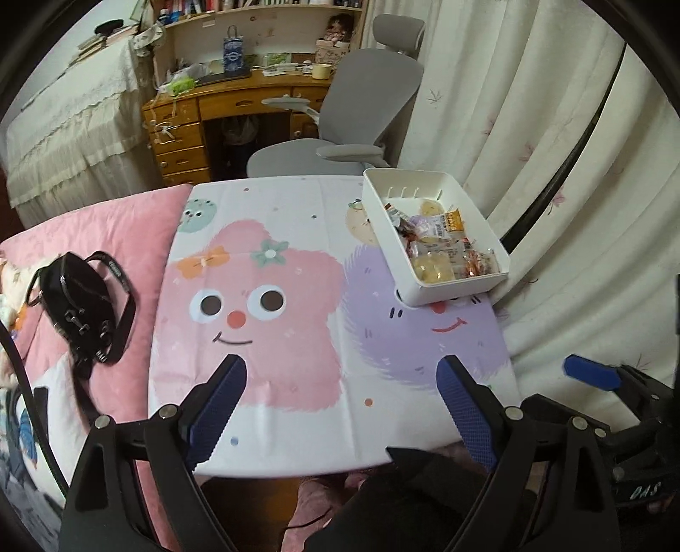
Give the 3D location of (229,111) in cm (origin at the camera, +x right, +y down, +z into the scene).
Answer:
(-56.5, -91.2, 103.6)

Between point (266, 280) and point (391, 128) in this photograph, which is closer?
point (266, 280)

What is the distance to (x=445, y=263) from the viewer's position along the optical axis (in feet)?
1.424

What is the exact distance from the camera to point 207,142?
1207mm

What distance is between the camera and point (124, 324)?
46.6 centimetres

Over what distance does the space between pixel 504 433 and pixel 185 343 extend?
0.449m

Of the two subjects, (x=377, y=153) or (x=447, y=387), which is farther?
(x=377, y=153)

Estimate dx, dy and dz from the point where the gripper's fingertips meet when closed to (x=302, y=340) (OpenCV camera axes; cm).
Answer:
(-5.9, 5.0, 28.3)

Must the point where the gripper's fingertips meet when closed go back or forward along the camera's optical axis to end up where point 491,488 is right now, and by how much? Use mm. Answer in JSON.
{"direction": "back", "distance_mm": 86}

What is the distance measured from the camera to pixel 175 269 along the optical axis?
17.85 inches

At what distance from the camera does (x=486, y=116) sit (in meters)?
0.418

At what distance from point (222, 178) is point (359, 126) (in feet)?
3.685

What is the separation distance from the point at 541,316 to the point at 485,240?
8.77 inches

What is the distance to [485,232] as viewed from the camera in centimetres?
51.0

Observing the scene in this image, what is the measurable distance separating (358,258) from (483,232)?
295 millimetres

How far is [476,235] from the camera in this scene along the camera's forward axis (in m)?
0.542

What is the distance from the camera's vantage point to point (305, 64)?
1157mm

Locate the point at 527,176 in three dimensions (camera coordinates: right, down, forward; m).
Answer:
(0.344, -0.204, 0.356)

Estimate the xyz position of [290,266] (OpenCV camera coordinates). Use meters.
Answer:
(-0.090, -0.040, 0.487)

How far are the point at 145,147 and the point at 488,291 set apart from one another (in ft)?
5.906

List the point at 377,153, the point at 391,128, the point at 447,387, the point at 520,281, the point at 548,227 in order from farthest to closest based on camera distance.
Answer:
the point at 391,128
the point at 377,153
the point at 520,281
the point at 548,227
the point at 447,387

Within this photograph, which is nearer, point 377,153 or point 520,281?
point 520,281

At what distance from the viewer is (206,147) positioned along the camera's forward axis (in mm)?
1198

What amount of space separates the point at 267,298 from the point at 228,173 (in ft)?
5.249

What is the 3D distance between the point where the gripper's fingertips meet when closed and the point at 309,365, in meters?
0.280

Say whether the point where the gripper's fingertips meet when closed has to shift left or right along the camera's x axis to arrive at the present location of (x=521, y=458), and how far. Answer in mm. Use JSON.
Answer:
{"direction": "right", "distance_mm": 54}

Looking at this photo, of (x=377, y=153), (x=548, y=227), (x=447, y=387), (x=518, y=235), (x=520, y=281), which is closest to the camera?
(x=447, y=387)
